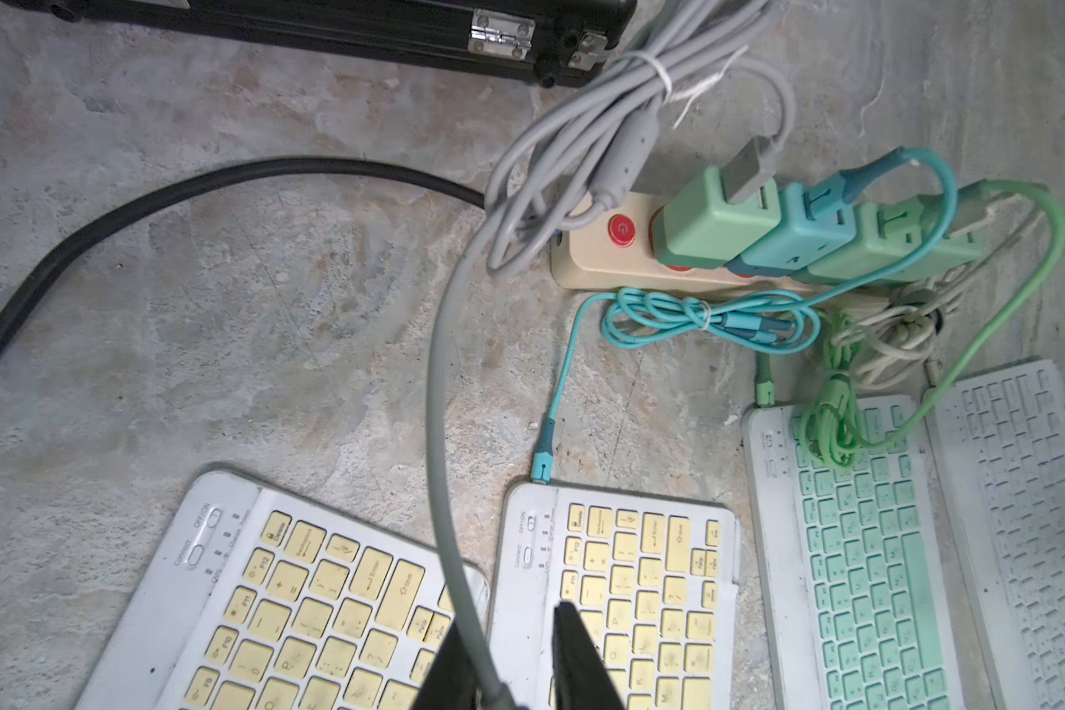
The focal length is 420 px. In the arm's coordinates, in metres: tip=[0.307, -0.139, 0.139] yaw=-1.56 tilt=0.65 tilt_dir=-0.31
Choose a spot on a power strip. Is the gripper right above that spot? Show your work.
Power strip: at (600, 256)
Spot straight below the gripper: (457, 517)
Offset right in the picture ≈ 0.072 m
Offset up in the picture ≈ 0.131 m
Picture right, in the arm's axes = (cos(yaw), sin(yaw)) = (cos(-1.56), sin(-1.56)) = (0.011, -1.000)
Picture up, in the arm's axes = (-sin(yaw), cos(yaw)) = (1.000, 0.011)
Move = offset right × picture right + offset up × picture up = 0.072 × (0.011, -1.000) + 0.131 × (1.000, 0.011) = (0.132, -0.071) m
New position = tip + move = (0.307, -0.139) + (0.132, -0.071) = (0.439, -0.210) m
Distance to move = √(0.132² + (-0.071)²) = 0.150 m
Lined up (within 0.02 m)? 0.150 ≥ 0.02, so no
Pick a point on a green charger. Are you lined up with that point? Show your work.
Green charger: at (704, 228)
Spot straight below the gripper: (457, 517)
Offset right in the picture ≈ 0.105 m
Offset up in the picture ≈ 0.131 m
Picture right, in the arm's axes = (cos(yaw), sin(yaw)) = (cos(-1.56), sin(-1.56)) = (0.011, -1.000)
Picture up, in the arm's axes = (-sin(yaw), cos(yaw)) = (1.000, 0.011)
Move = offset right × picture right + offset up × picture up = 0.105 × (0.011, -1.000) + 0.131 × (1.000, 0.011) = (0.132, -0.104) m
New position = tip + move = (0.307, -0.139) + (0.132, -0.104) = (0.439, -0.243) m
Distance to move = √(0.132² + (-0.104)²) = 0.168 m
Lined up (within 0.02 m)? 0.168 ≥ 0.02, so no
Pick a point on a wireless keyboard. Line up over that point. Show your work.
Wireless keyboard: at (278, 636)
Spot straight below the gripper: (457, 517)
Offset right in the picture ≈ -0.084 m
Offset up in the picture ≈ -0.046 m
Picture right, in the arm's axes = (cos(yaw), sin(yaw)) = (cos(-1.56), sin(-1.56)) = (0.011, -1.000)
Picture up, in the arm's axes = (-sin(yaw), cos(yaw)) = (1.000, 0.011)
Move = offset right × picture right + offset up × picture up = -0.084 × (0.011, -1.000) + (-0.046) × (1.000, 0.011) = (-0.047, 0.083) m
New position = tip + move = (0.307, -0.139) + (-0.047, 0.083) = (0.260, -0.056) m
Distance to move = √((-0.047)² + 0.083²) = 0.095 m
Lined up before moving (within 0.02 m)? 0.095 ≥ 0.02, so no
